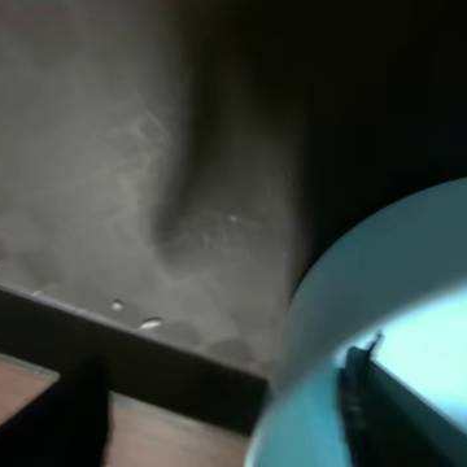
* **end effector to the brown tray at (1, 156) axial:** 3 centimeters
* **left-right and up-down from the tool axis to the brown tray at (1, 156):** 5 centimeters to the left and 4 centimeters up
